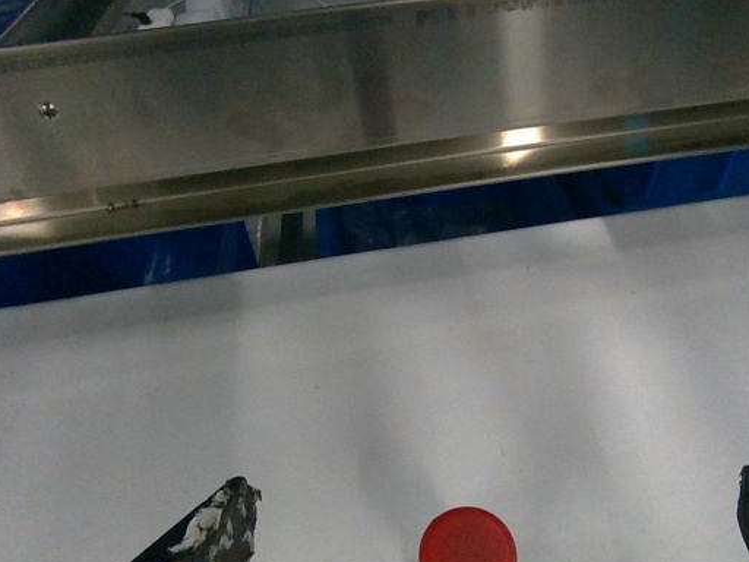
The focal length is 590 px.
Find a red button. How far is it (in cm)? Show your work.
Pixel: (467, 559)
Edge pixels: (419, 558), (517, 558)
Size in the image = 517 − 419 = 98 px
Physical size ≈ 3.8 cm
Depth = focal length × physical size ÷ size in the image = 590 × 3.8 ÷ 98 = 22.9 cm
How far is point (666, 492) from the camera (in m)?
0.315
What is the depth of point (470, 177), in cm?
33.4
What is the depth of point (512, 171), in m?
0.337
